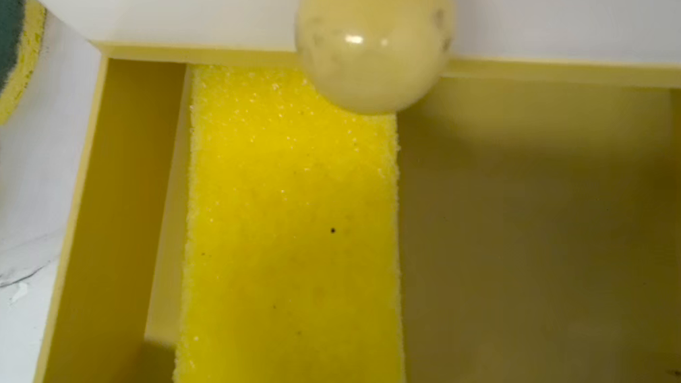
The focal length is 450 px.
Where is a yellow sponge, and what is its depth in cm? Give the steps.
Pixel: (289, 349)
Edges: (184, 260), (399, 273)
Size in the image = √((399 - 184)² + (273 - 260)²) = 215 px
Actual size ≈ 6.9 cm
Depth = focal length × actual size / size in the image = 450 × 6.9 / 215 = 14.4 cm
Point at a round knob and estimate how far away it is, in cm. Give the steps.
Pixel: (375, 12)
Edges: (299, 2), (448, 48)
Size in the image = √((448 - 299)² + (48 - 2)²) = 156 px
Actual size ≈ 2.7 cm
Depth = focal length × actual size / size in the image = 450 × 2.7 / 156 = 7.8 cm
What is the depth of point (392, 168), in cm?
14.1
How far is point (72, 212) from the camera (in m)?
0.147
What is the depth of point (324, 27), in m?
0.077
